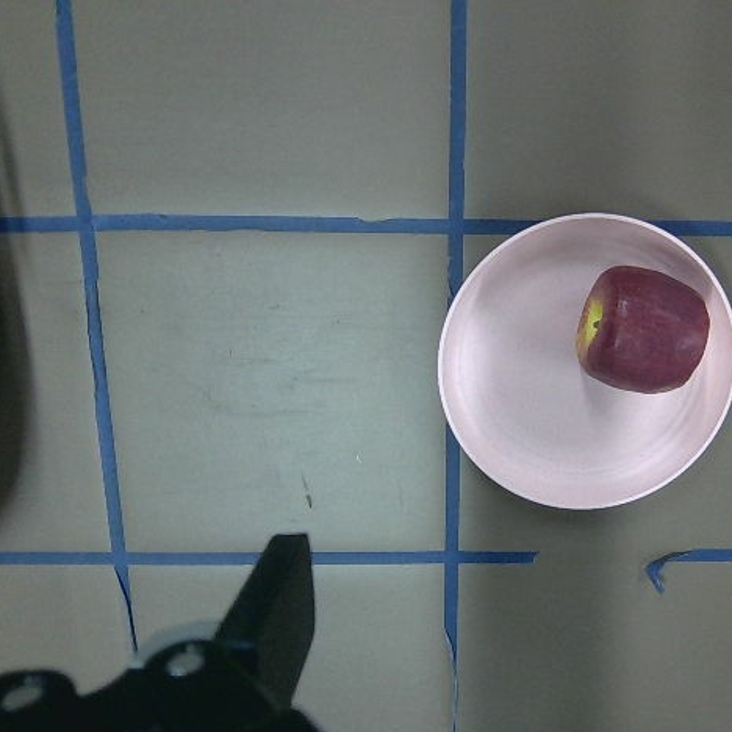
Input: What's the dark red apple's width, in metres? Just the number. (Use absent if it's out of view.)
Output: 0.080
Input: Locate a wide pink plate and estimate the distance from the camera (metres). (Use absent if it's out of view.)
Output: (x=512, y=393), 0.501m
